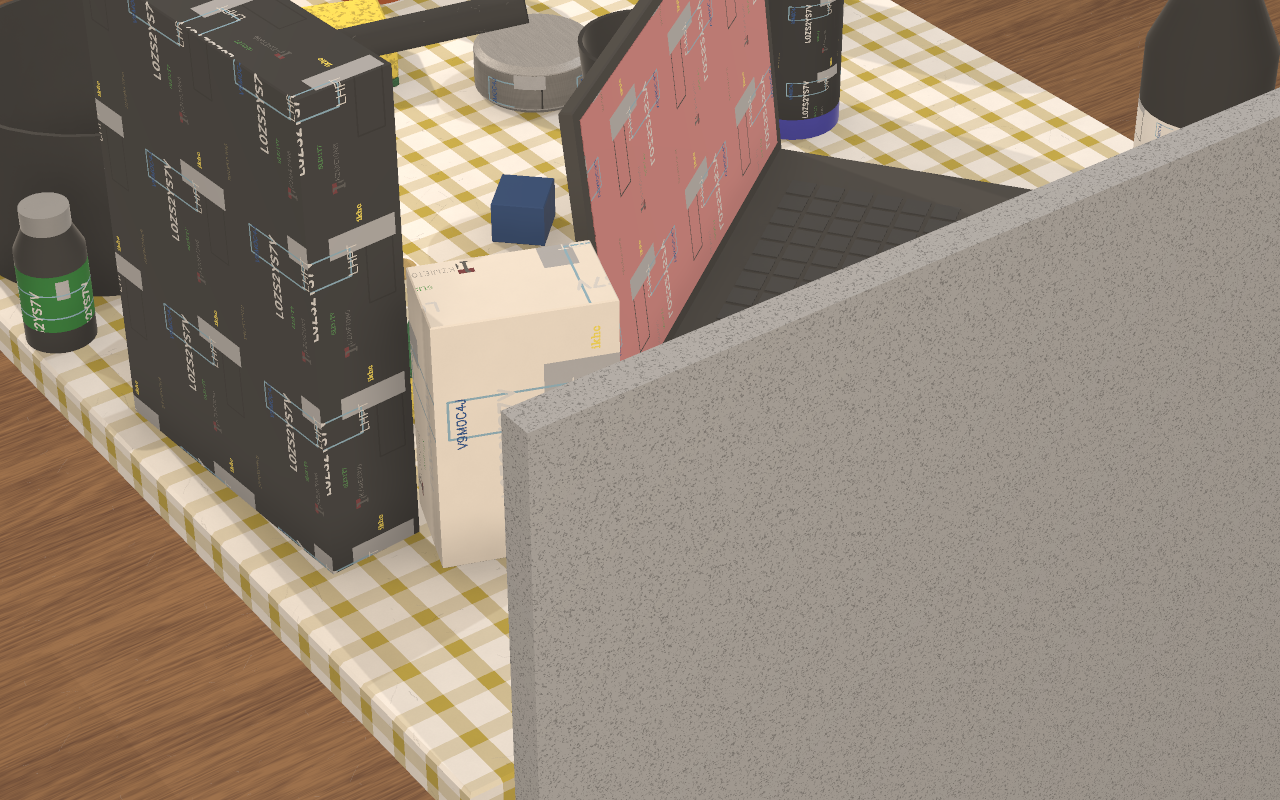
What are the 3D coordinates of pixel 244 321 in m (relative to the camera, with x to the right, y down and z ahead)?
(-0.208, -0.041, 1.507)

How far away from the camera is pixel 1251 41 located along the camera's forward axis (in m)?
1.605

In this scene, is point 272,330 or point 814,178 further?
point 814,178

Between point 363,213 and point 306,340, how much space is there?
0.074 metres

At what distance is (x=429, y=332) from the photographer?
1.457 m

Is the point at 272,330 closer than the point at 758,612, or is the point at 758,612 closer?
the point at 758,612

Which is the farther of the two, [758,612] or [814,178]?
[814,178]

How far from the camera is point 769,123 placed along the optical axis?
6.079ft

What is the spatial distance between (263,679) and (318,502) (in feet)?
3.528

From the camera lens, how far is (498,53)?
194.3 centimetres

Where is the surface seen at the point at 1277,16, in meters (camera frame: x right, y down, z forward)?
(0.798, -0.480, 3.585)

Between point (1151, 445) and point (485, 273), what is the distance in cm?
35.6

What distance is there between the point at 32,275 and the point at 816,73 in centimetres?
53.7

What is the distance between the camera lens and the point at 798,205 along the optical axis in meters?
1.824

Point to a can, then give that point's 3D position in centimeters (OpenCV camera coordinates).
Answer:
(529, 64), at (-7.4, -22.6, 193.1)

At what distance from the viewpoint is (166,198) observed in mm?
1523

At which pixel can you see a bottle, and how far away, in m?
(53,276), 1.683 m

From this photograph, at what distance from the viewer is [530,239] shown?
1808 millimetres

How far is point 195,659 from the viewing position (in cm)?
258.8
